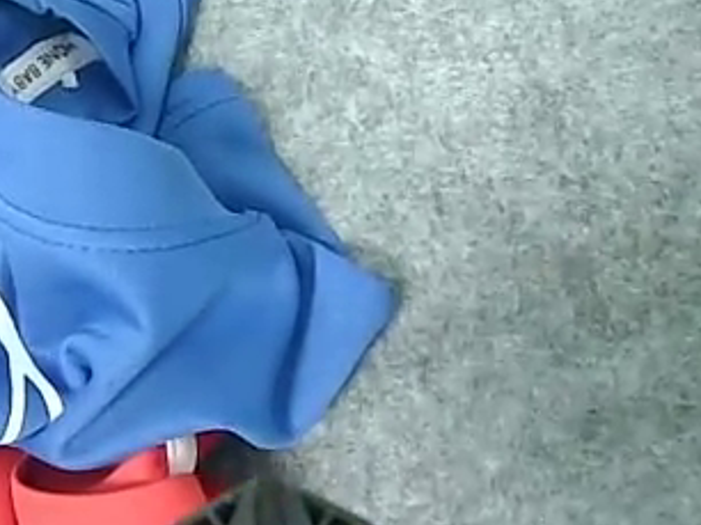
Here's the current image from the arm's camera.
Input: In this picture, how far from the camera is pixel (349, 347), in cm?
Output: Maybe 24 cm.
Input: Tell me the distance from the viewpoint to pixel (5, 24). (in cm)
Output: 25 cm from the camera.
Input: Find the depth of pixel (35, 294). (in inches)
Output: It's roughly 8 in from the lens.
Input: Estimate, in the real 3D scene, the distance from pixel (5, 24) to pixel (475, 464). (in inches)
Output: It's about 6 in.
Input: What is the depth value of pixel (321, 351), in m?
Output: I'd estimate 0.23 m.
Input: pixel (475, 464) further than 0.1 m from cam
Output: Yes
